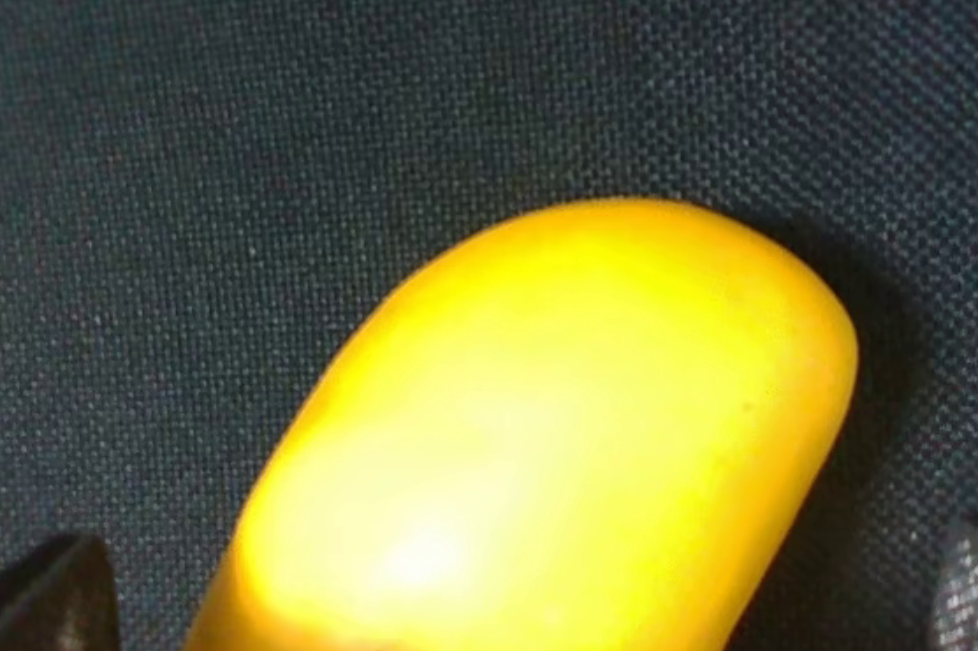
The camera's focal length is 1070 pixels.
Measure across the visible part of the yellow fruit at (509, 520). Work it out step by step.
Real size ≈ 5.5 cm
Edge pixels: (298, 418), (732, 628)
Size in pixels = √((732 − 298)² + (628 − 418)²) = 482 px
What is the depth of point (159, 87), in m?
0.167
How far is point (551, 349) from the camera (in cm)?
11.2
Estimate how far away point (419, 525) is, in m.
0.109
